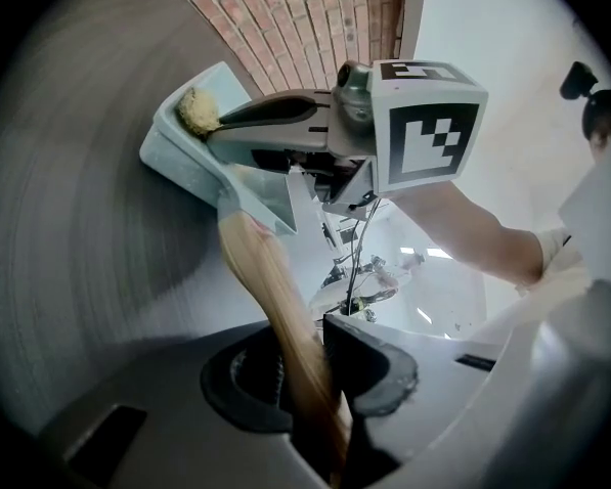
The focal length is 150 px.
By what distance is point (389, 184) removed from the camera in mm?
92

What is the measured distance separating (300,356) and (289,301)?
1.06 inches

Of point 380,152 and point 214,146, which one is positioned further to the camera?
point 214,146

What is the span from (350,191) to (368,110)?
55mm

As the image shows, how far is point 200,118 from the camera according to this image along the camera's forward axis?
0.084 metres

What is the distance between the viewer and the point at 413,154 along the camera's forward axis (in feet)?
0.231

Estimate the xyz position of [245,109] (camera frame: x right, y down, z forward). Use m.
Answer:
(-0.048, -0.108, 0.096)

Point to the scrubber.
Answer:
(201,112)

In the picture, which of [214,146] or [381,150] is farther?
[214,146]

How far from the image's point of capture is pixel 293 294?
7.6 centimetres

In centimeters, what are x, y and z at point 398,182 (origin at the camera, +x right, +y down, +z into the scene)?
(6.2, -4.1, 9.0)

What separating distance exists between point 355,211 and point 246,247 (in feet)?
0.455

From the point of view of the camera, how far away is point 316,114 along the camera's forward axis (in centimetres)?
9.0

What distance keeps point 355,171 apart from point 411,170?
0.036 m

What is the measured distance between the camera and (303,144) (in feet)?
0.278

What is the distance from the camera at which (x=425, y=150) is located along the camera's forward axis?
0.067m

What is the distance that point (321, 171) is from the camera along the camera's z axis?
110 mm

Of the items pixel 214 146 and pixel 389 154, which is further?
pixel 214 146
